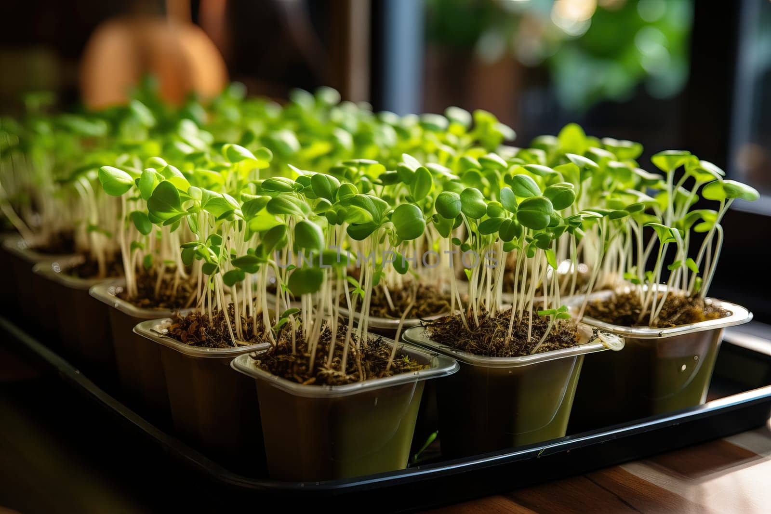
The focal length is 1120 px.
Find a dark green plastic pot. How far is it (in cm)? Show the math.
Pixel: (341, 421)
Edges: (264, 435), (457, 368)
Apparent span = √((457 − 264)² + (435 − 368)²) = 204 px
Real span ≈ 6.2 cm
Depth = focal length × real span ÷ apparent span = 1120 × 6.2 ÷ 204 = 34.0 cm
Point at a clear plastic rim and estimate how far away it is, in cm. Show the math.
Pixel: (355, 388)
Edges: (233, 368), (458, 368)
Apparent span = 458 − 233 = 225 px
Real span ≈ 6.8 cm
Depth = focal length × real span ÷ apparent span = 1120 × 6.8 ÷ 225 = 33.8 cm
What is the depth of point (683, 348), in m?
0.393
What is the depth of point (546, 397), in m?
0.369
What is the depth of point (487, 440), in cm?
36.9
